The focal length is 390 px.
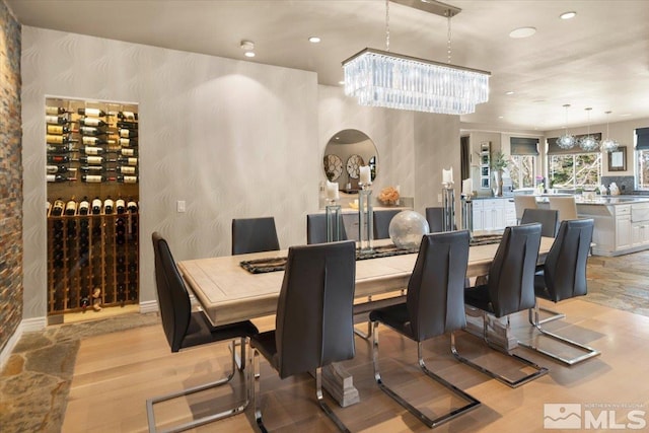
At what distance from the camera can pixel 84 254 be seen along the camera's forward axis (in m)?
4.19

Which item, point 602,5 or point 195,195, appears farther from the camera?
point 195,195

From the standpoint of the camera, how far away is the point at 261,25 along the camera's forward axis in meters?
3.38

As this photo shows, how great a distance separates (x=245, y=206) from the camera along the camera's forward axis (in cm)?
444

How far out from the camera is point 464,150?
9406 millimetres

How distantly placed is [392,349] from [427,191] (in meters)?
3.66

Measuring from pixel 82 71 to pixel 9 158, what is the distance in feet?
3.56

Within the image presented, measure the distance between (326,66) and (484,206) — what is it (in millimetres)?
5411

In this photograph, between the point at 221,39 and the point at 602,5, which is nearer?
the point at 602,5

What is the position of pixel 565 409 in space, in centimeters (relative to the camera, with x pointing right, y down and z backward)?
(137, 109, -220)

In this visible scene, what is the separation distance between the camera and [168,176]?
13.2ft

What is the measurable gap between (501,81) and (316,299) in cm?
479

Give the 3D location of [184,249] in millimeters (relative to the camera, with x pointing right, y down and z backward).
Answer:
(-1501, 358, -4148)

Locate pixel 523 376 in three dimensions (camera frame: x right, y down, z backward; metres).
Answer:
(1.32, 1.06, -2.57)

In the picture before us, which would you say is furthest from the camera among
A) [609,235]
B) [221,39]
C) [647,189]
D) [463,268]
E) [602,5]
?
[647,189]

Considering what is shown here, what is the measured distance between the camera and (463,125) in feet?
29.1

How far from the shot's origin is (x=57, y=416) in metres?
2.21

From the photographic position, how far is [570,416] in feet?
7.00

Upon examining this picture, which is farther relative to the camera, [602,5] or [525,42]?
[525,42]

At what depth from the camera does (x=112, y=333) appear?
11.5ft

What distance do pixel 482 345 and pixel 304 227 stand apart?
246cm

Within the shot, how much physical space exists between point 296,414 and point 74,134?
379 cm

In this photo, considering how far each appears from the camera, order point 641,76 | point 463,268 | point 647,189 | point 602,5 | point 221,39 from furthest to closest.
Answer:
point 647,189
point 641,76
point 221,39
point 602,5
point 463,268
